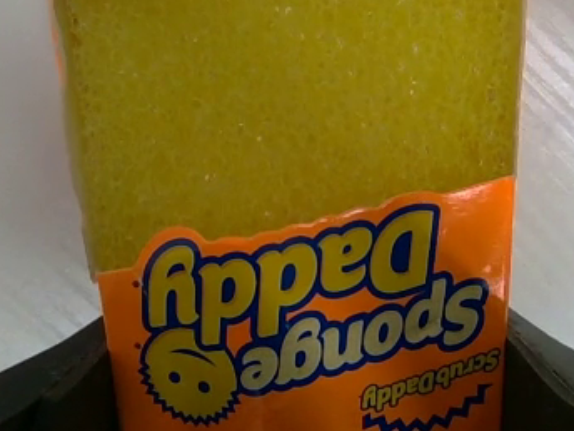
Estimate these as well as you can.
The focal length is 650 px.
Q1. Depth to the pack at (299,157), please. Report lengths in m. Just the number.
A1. 0.095

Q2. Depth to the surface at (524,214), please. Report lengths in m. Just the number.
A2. 0.152

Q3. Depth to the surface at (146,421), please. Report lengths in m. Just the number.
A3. 0.104

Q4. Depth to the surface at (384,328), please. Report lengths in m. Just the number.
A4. 0.100

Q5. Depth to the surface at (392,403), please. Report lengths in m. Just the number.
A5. 0.103

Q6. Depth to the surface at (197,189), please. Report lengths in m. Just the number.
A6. 0.096

